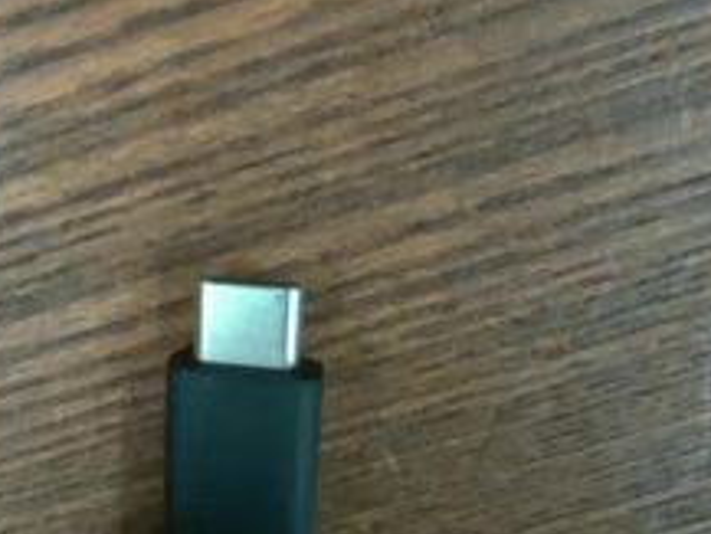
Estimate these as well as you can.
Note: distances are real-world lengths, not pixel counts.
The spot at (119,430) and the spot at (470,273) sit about 3.2 cm from each other.
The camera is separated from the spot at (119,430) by 8.8 cm.
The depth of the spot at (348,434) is 9.0 cm.
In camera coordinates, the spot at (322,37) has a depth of 8.3 cm.
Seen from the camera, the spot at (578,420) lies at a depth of 9.3 cm.
